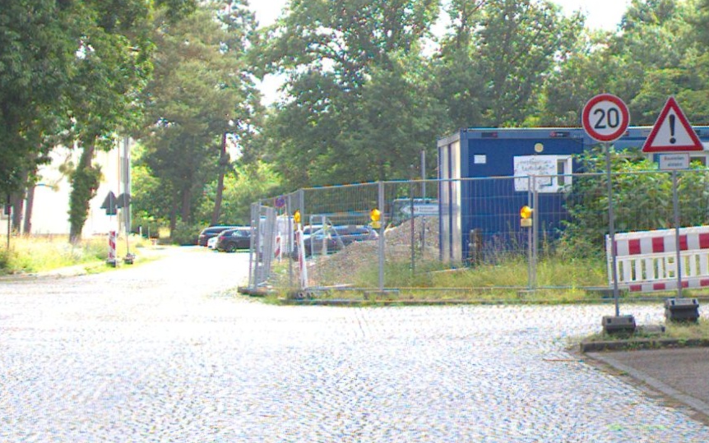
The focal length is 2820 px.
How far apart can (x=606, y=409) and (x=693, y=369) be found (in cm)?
563

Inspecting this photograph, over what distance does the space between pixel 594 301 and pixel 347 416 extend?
22934mm

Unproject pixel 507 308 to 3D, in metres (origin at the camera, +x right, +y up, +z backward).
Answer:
(2.43, -1.38, -44.71)

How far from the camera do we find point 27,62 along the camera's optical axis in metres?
80.4

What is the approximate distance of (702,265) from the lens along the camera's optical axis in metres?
44.7

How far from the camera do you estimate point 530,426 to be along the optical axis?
70.8ft

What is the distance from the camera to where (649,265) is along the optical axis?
4494 centimetres

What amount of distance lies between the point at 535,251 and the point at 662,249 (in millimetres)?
7293

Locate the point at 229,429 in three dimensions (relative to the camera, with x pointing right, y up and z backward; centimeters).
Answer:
(-91, -150, -2051)

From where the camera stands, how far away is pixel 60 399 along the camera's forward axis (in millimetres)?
23701

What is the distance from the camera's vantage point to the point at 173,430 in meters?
20.4

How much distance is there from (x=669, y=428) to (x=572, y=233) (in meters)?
30.6

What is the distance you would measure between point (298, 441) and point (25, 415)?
3054mm

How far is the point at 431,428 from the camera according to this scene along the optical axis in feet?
68.8

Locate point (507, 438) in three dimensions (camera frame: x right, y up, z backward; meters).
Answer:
(1.10, -1.56, -20.27)

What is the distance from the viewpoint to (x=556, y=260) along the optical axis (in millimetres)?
45798

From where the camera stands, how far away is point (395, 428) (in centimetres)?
2089
